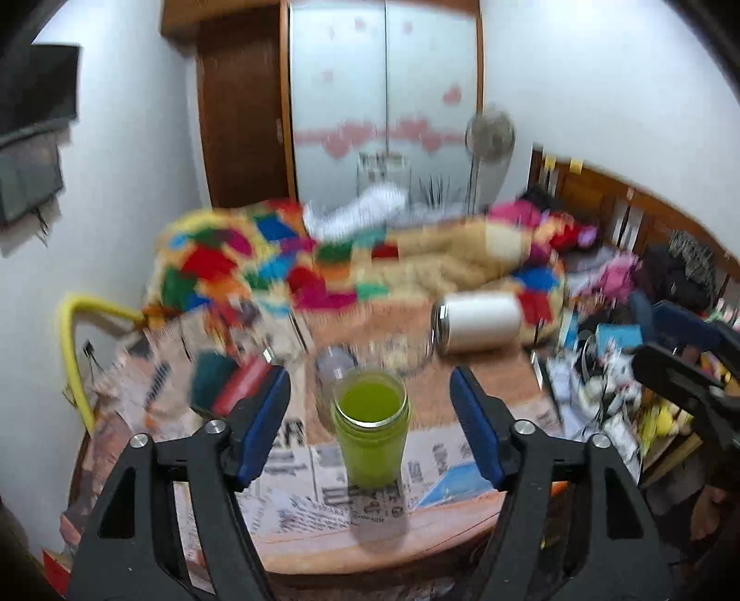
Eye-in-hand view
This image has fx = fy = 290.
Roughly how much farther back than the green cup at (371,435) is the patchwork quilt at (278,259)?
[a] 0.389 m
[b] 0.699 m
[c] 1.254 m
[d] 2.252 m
[b] 0.699 m
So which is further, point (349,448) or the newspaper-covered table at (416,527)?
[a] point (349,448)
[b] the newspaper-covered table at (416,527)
[b] the newspaper-covered table at (416,527)
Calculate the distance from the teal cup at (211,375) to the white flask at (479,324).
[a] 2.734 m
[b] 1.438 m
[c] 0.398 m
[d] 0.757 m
[c] 0.398 m
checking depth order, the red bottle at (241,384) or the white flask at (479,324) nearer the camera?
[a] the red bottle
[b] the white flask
[a] the red bottle
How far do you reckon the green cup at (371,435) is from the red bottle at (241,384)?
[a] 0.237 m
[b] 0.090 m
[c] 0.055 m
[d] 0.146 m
[a] 0.237 m
